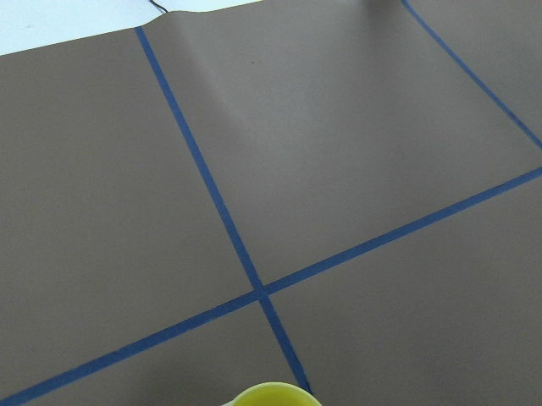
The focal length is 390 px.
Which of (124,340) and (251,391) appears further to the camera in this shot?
(124,340)

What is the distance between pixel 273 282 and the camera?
0.373 metres

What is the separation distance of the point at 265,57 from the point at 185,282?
318 mm

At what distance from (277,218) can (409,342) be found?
17.0cm

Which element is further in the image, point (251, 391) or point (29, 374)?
point (29, 374)

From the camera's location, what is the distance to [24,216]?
0.383 m

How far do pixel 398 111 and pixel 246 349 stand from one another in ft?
1.118

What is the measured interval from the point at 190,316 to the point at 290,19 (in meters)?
0.435

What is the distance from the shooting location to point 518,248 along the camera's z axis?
414 mm

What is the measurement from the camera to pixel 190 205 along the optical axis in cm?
40.5

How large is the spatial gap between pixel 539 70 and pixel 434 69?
0.530 feet

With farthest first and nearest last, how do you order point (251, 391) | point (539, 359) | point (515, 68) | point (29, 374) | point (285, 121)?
point (515, 68) → point (285, 121) → point (539, 359) → point (29, 374) → point (251, 391)

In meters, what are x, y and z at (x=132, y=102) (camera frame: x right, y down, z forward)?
(-0.164, -0.121, 0.464)

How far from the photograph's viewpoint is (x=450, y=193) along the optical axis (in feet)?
1.448

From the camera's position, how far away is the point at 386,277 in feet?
1.264

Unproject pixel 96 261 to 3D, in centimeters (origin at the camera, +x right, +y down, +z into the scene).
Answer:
(-16.4, 5.3, 36.7)

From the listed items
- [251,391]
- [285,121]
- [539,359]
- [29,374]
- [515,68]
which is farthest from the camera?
[515,68]

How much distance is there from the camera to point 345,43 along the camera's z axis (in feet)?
1.803

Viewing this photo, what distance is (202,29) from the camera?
21.12 inches

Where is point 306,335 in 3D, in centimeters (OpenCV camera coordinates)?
(3.2, 11.6, 35.1)

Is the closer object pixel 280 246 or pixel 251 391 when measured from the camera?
pixel 251 391

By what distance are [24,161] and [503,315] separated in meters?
0.506

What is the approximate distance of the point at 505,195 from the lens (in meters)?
0.446
